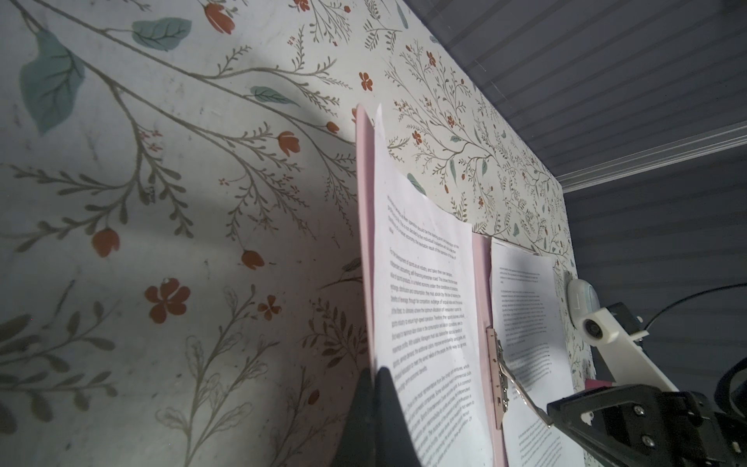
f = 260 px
With respect to the gripper tips, the lateral displacement of the sheet at column 527, row 325 is 21.6 cm right.
Depth-wise, along the approach, the sheet at column 527, row 325 lies in front of the fingers by 20.7 cm.
